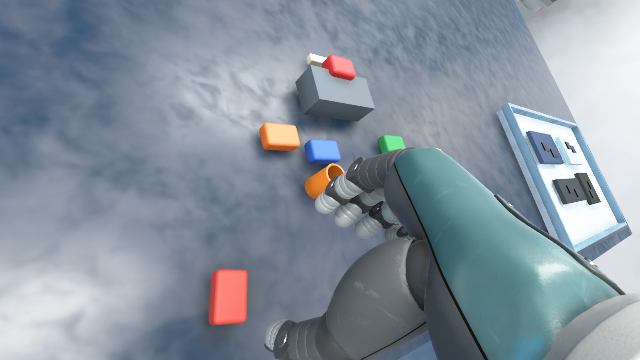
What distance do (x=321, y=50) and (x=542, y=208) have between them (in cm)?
77.1

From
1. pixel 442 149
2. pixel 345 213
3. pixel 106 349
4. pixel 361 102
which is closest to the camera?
pixel 345 213

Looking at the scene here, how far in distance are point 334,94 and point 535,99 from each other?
4.031 ft

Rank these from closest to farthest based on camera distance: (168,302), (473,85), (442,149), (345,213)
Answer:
(345,213), (168,302), (442,149), (473,85)

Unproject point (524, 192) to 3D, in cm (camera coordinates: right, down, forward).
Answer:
(58.1, 3.6, 90.1)

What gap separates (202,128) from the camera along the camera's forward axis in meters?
0.39

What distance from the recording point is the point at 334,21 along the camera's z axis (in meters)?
0.65

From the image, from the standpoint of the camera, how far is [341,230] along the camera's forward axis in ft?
1.51

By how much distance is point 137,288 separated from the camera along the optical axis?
29.3 centimetres

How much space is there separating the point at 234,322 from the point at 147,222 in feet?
0.43

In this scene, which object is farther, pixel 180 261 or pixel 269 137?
pixel 269 137

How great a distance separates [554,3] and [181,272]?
3.90 metres

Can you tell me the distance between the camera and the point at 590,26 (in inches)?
107.76

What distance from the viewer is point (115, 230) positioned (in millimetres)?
299

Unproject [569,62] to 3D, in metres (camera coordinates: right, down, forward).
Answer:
(2.248, -1.059, 2.857)

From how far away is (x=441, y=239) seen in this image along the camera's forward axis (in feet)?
0.29

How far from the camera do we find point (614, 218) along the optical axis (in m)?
1.28

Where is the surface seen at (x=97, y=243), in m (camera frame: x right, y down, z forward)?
(-0.202, 0.058, 0.288)

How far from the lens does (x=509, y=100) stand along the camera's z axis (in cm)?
112.1

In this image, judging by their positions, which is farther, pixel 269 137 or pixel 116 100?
pixel 269 137

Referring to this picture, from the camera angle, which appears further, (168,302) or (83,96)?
(83,96)

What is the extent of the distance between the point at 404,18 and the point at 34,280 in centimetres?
91.3

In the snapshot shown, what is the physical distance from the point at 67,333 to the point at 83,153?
0.524 ft
